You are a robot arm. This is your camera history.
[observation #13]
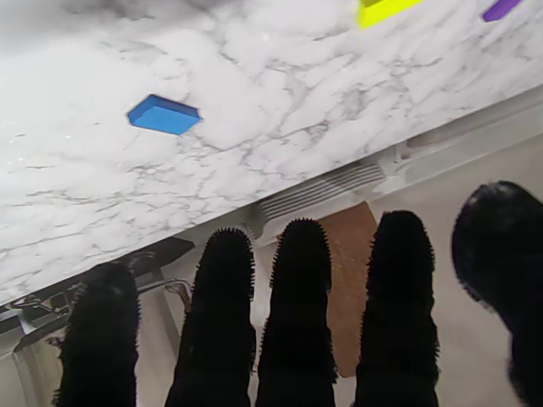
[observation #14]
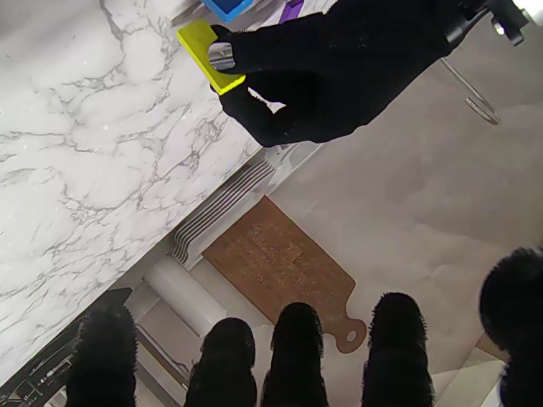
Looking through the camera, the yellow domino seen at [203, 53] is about ten inches away.
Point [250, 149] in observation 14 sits twenty-six inches from the camera.
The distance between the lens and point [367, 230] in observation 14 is thirty inches.
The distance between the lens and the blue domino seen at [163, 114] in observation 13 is nine inches.
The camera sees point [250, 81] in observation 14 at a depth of ten inches.
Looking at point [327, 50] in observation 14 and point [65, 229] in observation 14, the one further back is point [65, 229] in observation 14.
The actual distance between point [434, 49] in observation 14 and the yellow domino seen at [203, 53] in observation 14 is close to five inches.
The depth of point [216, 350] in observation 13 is four inches.
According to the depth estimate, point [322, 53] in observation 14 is nine inches from the camera.
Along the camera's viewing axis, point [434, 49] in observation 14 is nine inches out.
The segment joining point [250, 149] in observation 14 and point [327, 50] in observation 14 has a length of seventeen inches.
